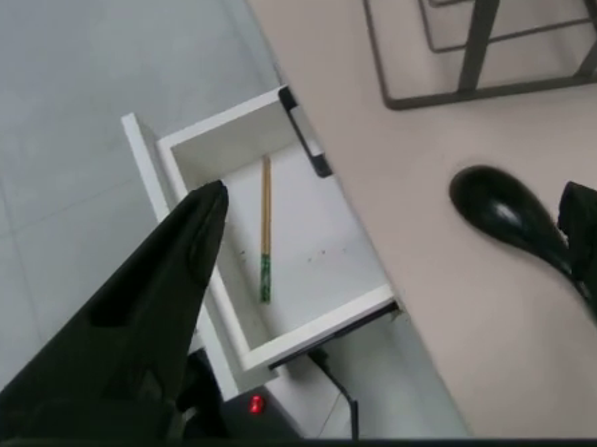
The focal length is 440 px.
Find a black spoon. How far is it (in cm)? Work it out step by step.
Position in the image: (497, 205)
Edge pixels: (507, 243), (535, 196)
Apparent span = sqrt((535 - 507)**2 + (243 - 196)**2) = 55 px
Actual span ~ 3.0 cm
Depth = focal length * actual span / apparent span = 440 * 3.0 / 55 = 24.0 cm
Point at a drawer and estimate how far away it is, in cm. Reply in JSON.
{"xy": [331, 288], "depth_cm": 65.7}
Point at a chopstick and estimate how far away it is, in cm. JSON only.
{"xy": [265, 174], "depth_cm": 70.7}
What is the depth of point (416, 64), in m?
0.285
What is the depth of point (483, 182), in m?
0.246
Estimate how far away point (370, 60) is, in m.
0.293
